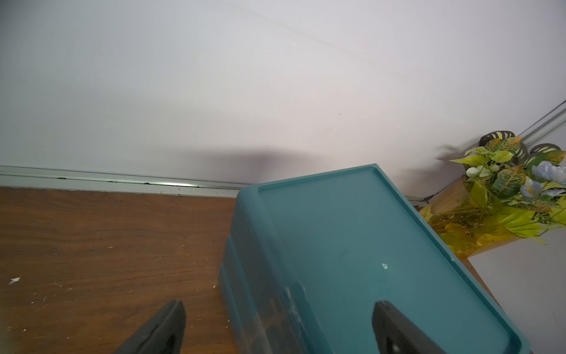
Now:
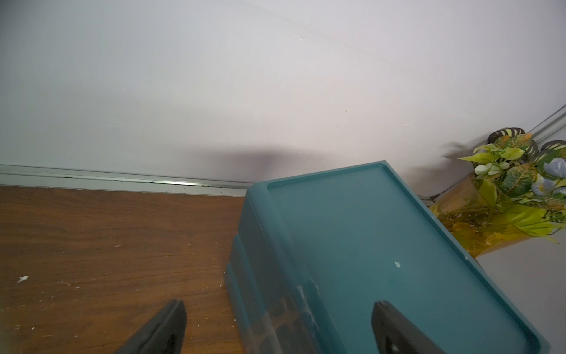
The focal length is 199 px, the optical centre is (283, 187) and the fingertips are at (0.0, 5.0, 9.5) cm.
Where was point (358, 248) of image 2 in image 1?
[346, 250]
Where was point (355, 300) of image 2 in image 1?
[342, 301]
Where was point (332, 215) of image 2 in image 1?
[322, 218]
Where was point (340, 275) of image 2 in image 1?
[327, 277]
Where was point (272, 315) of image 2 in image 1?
[263, 316]
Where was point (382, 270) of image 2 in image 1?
[369, 271]
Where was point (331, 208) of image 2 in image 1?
[321, 210]
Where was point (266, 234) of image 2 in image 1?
[255, 237]
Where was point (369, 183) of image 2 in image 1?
[359, 186]
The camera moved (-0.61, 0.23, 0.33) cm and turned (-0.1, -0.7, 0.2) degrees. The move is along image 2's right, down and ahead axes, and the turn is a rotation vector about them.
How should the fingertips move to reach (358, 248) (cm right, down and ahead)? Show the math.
Match in image 1: (346, 250)
Lens distortion: small
With the camera's turn undone = (346, 250) rotated by (0.1, 0.7, -0.2) degrees = (349, 250)
Shift in x = 349 − 358 = -9 px, too small to triangulate
Depth ≈ 16.0 cm
Right of the camera ≈ 6.0 cm
Down from the camera ≈ 4.6 cm
Offset = (right, down, depth) − fingertips = (6.0, 4.6, 16.0) − (0.0, 5.0, 9.5) = (6.0, -0.4, 6.5) cm
Between the fingers? no
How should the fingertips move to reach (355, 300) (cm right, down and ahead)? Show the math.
Match in image 1: (342, 301)
Lens distortion: small
With the camera's turn undone = (342, 301) rotated by (0.1, 0.7, -0.2) degrees = (345, 301)
Shift in x = 345 − 355 = -10 px
Pixels from centre = 345 − 283 = 62 px
Depth = (focal length × move right − pixels from centre × move ahead) ÷ shift = (199 × (-0.61) − 62 × 0.33) ÷ (-10) = (-121.39 − 20.46) ÷ (-10) = -141.85 ÷ (-10) = 14.2 cm
Right of the camera ≈ 5.2 cm
Down from the camera ≈ 7.6 cm
Offset = (right, down, depth) − fingertips = (5.2, 7.6, 14.2) − (0.0, 5.0, 9.5) = (5.2, 2.6, 4.7) cm
Between the fingers? no
